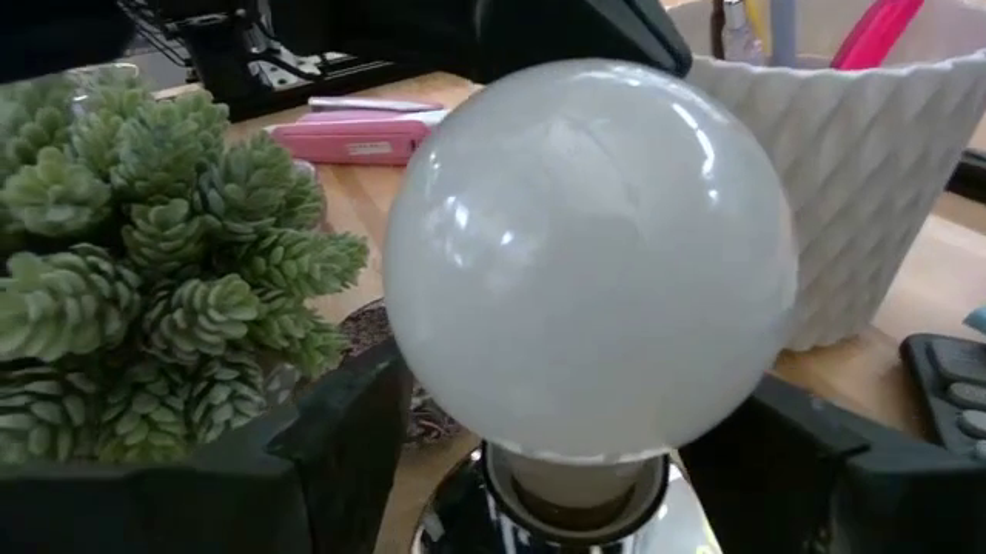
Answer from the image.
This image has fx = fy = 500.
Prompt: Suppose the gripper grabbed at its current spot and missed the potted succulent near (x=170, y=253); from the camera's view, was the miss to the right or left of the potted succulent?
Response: right

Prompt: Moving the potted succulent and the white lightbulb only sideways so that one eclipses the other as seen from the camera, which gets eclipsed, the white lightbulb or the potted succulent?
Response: the potted succulent

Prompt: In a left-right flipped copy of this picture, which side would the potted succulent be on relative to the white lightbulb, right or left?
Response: right

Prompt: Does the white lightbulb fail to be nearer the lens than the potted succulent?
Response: no

